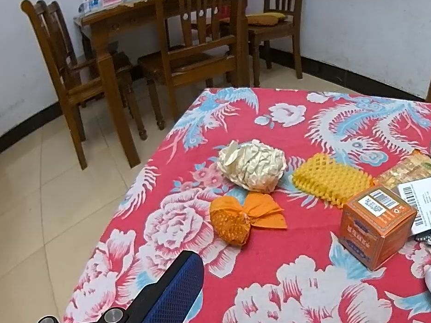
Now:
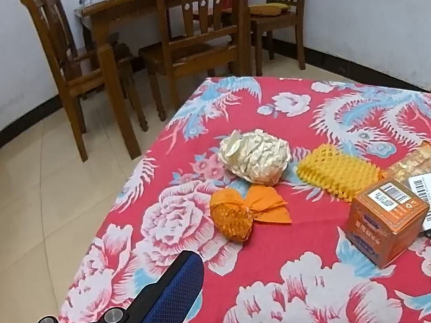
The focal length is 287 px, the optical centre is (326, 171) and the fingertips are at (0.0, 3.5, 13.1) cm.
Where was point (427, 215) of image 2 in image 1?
[415, 220]
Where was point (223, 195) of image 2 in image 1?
[222, 202]
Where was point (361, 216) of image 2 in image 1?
[352, 221]
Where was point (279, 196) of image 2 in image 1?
[275, 203]
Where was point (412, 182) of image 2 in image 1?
[401, 189]
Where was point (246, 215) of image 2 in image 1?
[244, 221]
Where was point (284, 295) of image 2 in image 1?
[280, 296]
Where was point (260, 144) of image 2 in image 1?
[257, 154]
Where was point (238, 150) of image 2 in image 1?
[236, 160]
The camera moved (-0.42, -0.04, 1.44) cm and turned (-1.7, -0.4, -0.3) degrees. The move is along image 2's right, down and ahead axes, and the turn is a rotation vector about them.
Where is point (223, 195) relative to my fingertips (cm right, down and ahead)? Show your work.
In image 1: (222, 202)
Lens distortion: small
Corrected for the turn = (222, 202) rotated by (1.7, 0.4, 0.3) degrees = (224, 193)
Parallax in y = 193 - 195 = -2 px, too small to triangulate
Depth by eye ≈ 23.6 cm
Right of the camera ≈ -8.9 cm
Down from the camera ≈ 2.1 cm
From the fingertips = (right, down, depth) - fingertips = (-8.9, 2.1, 23.6) - (0.0, 3.5, 13.1) = (-8.9, -1.4, 10.5) cm
Would the fingertips close on that exact spot? no
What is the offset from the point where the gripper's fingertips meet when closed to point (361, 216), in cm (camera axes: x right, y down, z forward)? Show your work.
In image 1: (352, 221)
Lens distortion: small
Corrected for the turn = (352, 221) rotated by (1.7, 0.4, 0.3) degrees = (354, 212)
Parallax in x = 354 - 361 = -7 px, too small to triangulate
Depth by eye ≈ 21.2 cm
Right of the camera = (x - centre x) × depth / focal length = (361 - 326) × 21.2 / 287 = 2.6 cm
Down from the camera = (y - centre y) × depth / focal length = (216 - 171) × 21.2 / 287 = 3.3 cm
From the fingertips = (right, down, depth) - fingertips = (2.6, 3.3, 21.2) - (0.0, 3.5, 13.1) = (2.6, -0.2, 8.1) cm
Would the fingertips close on that exact spot? no
